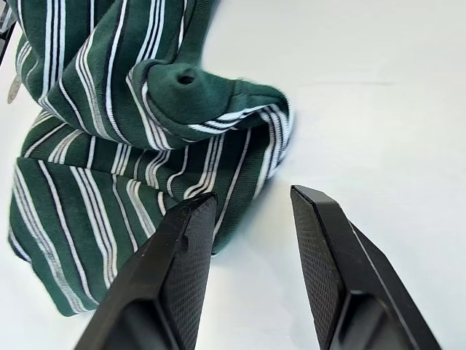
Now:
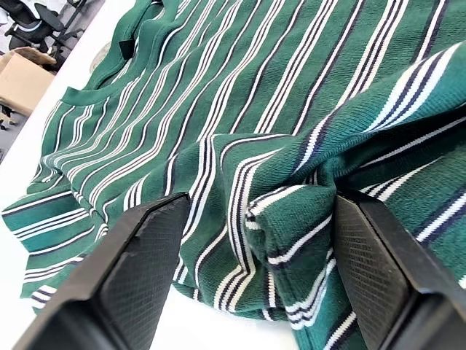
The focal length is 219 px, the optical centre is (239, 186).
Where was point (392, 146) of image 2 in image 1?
moved
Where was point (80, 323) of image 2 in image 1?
on the gripper
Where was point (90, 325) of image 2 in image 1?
on the gripper
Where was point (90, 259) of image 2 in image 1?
on the gripper
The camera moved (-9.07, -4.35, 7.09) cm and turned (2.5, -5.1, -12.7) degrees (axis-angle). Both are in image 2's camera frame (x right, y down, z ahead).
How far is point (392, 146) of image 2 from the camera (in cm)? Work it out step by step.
In image 1: it moved, so can't triangulate
Depth by eye ≈ 8.7 cm
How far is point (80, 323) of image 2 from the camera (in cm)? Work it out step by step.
In image 1: it moves with the camera, so can't triangulate
Depth by eye ≈ 5.0 cm
